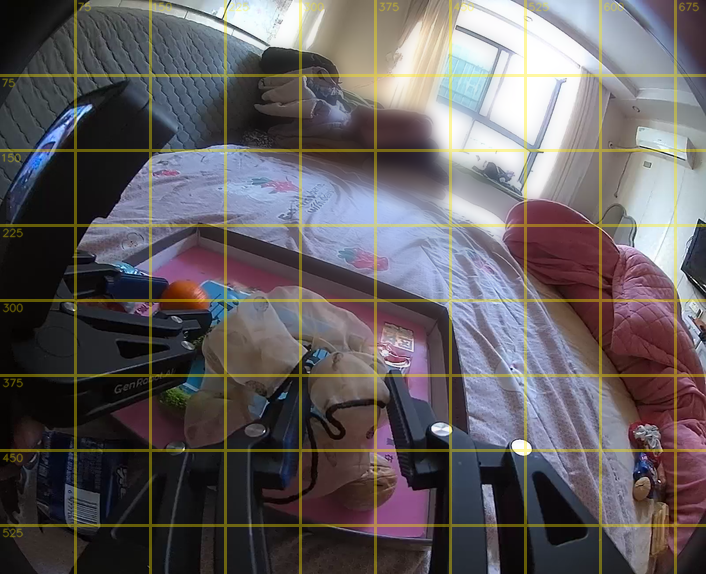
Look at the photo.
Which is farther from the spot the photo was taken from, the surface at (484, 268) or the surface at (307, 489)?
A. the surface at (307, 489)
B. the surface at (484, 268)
B
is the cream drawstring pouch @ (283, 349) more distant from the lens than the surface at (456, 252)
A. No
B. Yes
A
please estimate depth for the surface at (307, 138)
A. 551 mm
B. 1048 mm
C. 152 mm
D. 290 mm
B
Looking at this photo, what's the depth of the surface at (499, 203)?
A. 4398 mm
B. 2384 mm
B
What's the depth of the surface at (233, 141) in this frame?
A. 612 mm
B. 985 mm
B
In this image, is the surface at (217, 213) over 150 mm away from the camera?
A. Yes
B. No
A
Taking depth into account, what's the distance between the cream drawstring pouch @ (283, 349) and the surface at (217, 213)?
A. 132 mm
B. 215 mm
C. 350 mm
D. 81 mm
C
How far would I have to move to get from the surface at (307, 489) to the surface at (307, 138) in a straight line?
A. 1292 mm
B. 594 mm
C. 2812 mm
A
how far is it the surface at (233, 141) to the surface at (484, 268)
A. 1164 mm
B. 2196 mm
A
